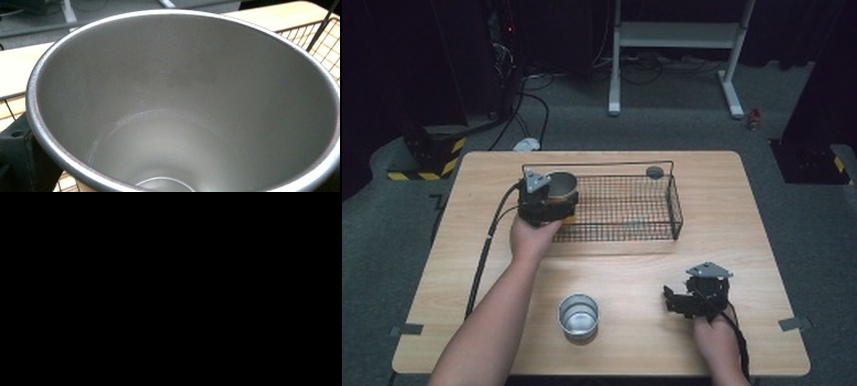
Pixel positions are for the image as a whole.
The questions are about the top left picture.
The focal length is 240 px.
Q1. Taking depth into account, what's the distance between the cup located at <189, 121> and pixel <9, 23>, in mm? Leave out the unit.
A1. 1713

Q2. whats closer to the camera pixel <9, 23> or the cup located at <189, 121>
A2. cup located at <189, 121>

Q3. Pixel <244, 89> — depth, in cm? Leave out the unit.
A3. 9.5

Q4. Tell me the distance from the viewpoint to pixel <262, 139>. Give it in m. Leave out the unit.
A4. 0.092

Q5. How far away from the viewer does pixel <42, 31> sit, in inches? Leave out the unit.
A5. 5.1

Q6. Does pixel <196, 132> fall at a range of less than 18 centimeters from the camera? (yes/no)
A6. Yes

